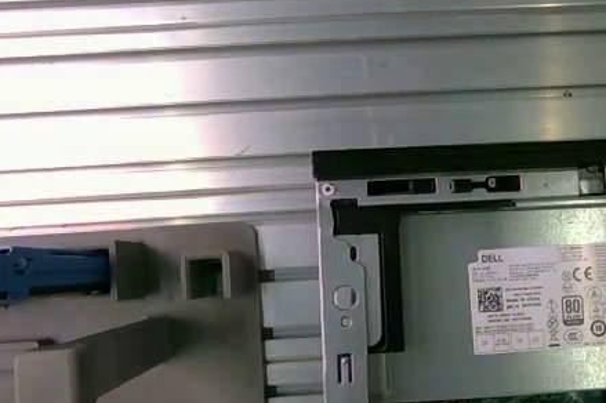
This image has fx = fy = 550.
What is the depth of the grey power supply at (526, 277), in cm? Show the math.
Real span ≈ 7.8 cm
Edges: (522, 202), (534, 392)
Span in the image = √((534 − 522)² + (392 − 202)²) = 190 px
Depth = focal length × real span / span in the image = 550 × 7.8 / 190 = 22.6 cm
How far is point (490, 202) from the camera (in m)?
0.217
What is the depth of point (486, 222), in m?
0.223
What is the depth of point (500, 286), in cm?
22.3
